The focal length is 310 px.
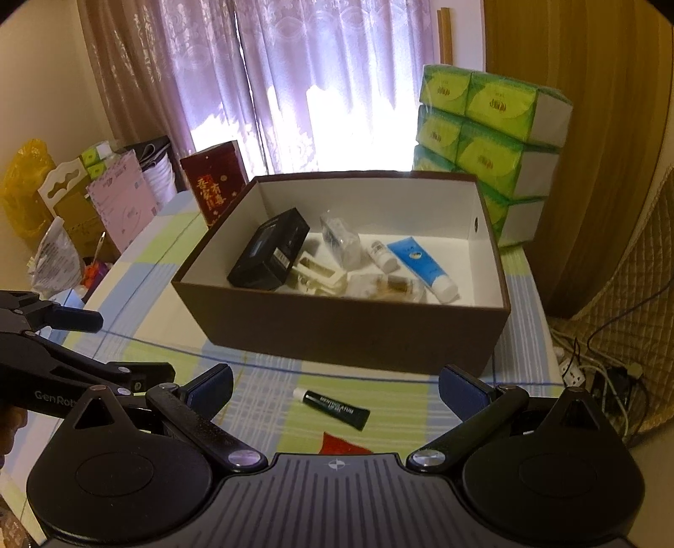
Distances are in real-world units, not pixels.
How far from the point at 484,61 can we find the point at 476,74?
0.401 feet

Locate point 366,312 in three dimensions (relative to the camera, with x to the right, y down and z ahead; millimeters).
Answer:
(26, 18, 263)

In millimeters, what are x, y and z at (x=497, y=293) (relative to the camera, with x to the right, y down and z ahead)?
(147, 2, 261)

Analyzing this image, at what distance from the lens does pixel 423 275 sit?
0.400 m

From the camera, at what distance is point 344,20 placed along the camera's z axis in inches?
36.15

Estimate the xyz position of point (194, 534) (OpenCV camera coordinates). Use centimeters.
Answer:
(-2.2, 3.8, 3.4)

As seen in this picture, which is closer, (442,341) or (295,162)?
(442,341)

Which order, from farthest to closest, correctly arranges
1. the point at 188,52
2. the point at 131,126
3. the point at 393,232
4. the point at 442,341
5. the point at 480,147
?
the point at 131,126 > the point at 188,52 > the point at 393,232 > the point at 480,147 > the point at 442,341

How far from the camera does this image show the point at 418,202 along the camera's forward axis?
432 millimetres

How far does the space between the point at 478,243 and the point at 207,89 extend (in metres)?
1.444

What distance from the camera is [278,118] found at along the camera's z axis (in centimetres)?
127.2

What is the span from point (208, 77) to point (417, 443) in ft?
5.194

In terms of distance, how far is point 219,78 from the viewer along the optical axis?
1134 mm

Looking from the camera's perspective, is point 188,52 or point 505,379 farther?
point 188,52

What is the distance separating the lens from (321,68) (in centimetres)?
108.6

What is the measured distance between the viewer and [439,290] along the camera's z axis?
377 mm

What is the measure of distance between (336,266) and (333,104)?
1082mm

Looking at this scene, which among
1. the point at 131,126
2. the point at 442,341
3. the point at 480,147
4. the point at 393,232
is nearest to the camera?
the point at 442,341

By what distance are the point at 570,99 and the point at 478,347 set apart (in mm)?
543

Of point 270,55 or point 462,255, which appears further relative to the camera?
point 270,55

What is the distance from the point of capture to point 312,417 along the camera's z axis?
308 mm

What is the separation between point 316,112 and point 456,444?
1447mm

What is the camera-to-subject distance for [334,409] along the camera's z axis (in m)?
0.302
